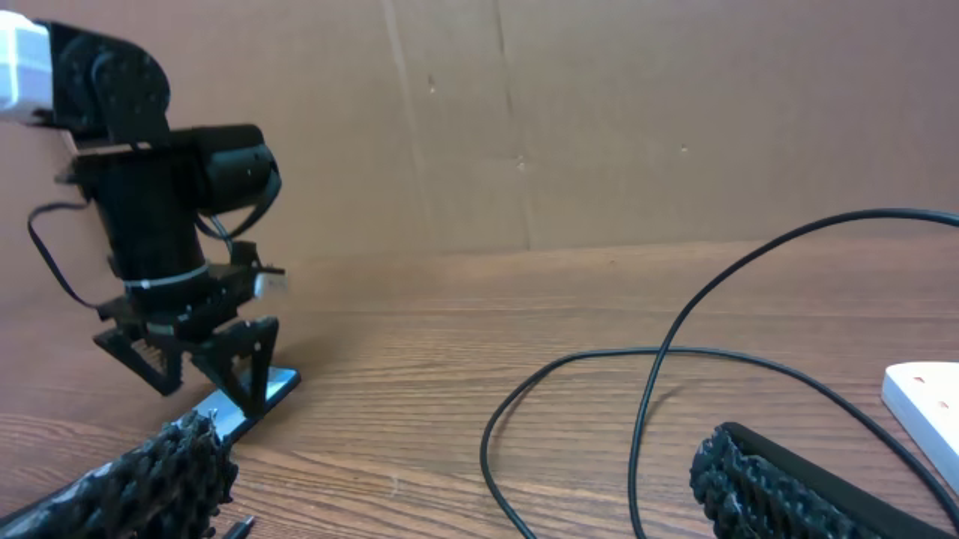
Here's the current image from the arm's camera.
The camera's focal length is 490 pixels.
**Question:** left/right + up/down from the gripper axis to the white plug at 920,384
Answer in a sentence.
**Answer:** Go 26.8 centimetres to the right and 11.4 centimetres down.

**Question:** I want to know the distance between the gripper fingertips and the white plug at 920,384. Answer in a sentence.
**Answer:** The gap is 33.4 centimetres.

